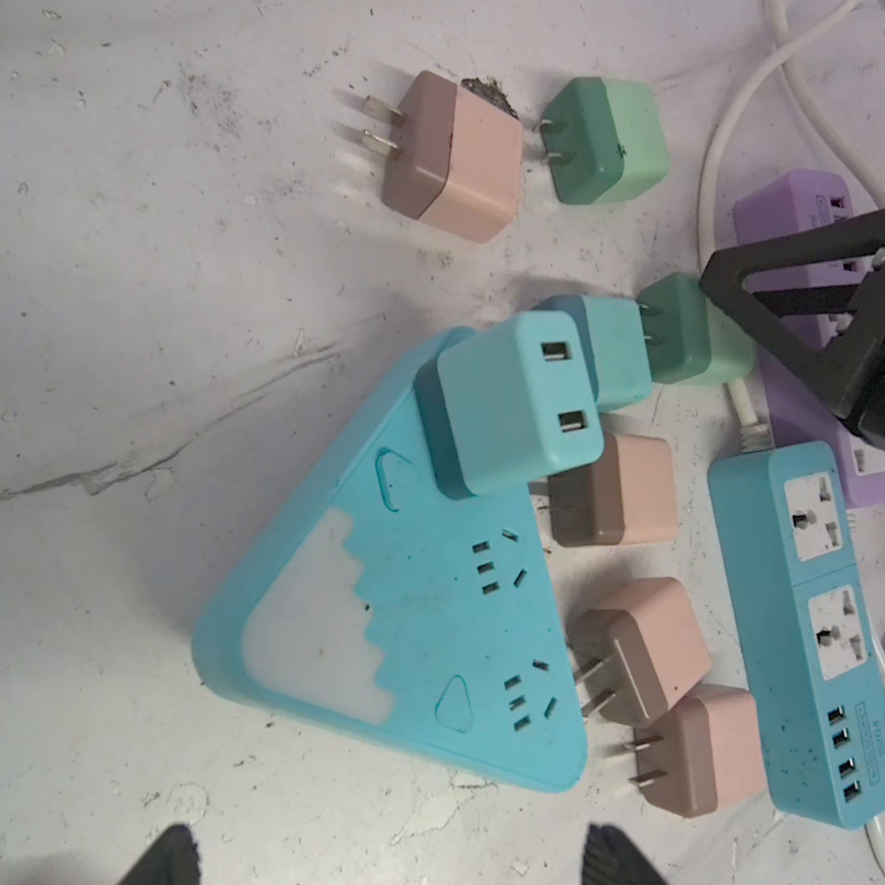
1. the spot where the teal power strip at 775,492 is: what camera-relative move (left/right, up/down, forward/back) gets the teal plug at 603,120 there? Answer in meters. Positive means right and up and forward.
0.080, -0.143, 0.016
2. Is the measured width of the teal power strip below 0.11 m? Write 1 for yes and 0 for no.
1
